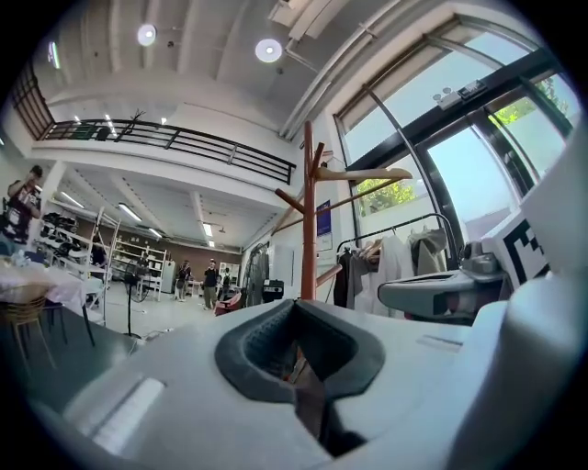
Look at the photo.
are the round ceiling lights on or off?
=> switched on
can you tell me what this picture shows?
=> a wide-angle view of a bright, high-ceilinged room with a wooden coat stand, clothes hanging by big windows, shelving and a few people in the background.
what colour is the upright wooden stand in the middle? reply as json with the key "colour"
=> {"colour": "reddish brown"}
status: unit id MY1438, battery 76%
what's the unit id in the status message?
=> MY1438
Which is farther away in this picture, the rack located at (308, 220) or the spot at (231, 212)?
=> The spot at (231, 212)
